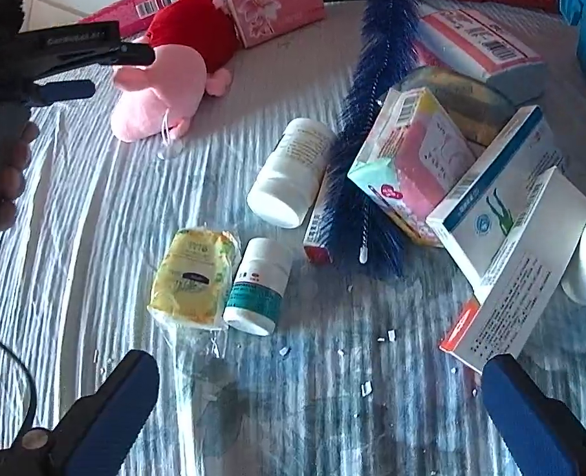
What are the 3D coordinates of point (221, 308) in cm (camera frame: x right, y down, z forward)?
(-4.9, 4.7, 26.4)

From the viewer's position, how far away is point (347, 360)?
0.801 ft

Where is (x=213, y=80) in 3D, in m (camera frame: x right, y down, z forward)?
(-0.086, -0.168, 0.397)

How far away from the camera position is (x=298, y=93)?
38.6cm

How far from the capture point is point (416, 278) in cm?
26.2

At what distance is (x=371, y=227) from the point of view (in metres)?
0.26

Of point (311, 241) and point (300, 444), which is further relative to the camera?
point (311, 241)

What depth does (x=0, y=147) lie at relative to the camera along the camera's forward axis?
19.9 centimetres

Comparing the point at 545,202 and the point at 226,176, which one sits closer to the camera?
the point at 545,202

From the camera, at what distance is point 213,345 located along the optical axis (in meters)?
0.26

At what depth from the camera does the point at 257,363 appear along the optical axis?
25.5 centimetres

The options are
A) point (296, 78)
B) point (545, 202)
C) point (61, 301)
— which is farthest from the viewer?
point (296, 78)

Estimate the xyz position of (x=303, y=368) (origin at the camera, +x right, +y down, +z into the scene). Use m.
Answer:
(0.006, 0.084, 0.247)

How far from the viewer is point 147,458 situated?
233 mm

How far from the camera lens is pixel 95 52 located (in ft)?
0.70

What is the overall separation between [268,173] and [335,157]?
0.174 ft

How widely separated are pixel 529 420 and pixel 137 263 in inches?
12.11

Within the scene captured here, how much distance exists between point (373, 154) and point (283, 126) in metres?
0.16

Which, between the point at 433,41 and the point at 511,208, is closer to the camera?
the point at 511,208

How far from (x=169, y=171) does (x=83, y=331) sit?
0.17 metres

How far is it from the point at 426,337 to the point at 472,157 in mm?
127

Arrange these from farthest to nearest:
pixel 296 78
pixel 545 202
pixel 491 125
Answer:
pixel 296 78
pixel 491 125
pixel 545 202

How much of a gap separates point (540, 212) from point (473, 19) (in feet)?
0.78
